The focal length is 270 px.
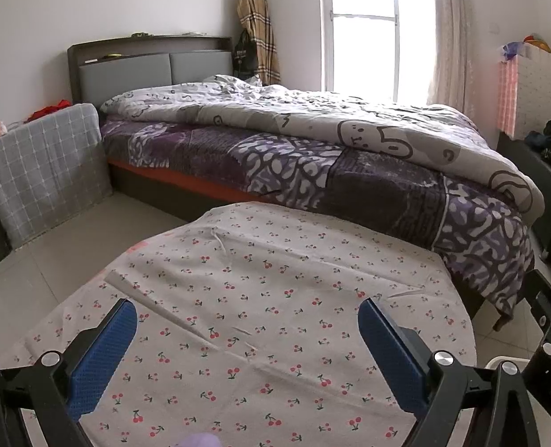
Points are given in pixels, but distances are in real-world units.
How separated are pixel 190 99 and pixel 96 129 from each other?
654mm

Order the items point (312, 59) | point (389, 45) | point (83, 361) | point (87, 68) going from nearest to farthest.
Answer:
point (83, 361) → point (87, 68) → point (389, 45) → point (312, 59)

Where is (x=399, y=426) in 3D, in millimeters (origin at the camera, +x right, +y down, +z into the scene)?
(144, 222, 218)

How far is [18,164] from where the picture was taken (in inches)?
30.31

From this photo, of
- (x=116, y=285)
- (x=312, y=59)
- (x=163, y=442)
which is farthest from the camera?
(x=312, y=59)

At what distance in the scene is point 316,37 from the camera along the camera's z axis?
2230 mm

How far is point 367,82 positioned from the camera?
7.539ft

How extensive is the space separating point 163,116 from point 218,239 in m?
0.897

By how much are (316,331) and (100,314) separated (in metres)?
0.317

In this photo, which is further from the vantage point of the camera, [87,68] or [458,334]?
[87,68]

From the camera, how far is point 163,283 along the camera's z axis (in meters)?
0.402

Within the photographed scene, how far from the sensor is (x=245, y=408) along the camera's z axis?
0.815 feet

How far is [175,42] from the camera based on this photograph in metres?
1.674

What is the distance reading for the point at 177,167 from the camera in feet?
2.871

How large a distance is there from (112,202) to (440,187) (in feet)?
4.514

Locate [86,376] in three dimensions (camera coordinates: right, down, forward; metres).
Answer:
(-0.057, 0.048, 0.060)

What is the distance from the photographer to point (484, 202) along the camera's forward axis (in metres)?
0.481

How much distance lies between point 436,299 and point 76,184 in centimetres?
143.7

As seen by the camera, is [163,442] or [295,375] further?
[295,375]

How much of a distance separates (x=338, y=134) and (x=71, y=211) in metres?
1.237

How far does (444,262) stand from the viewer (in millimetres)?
494

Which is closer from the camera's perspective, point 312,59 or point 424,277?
point 424,277

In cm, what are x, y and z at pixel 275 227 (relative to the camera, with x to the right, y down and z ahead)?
(0.0, 0.9, 53.9)
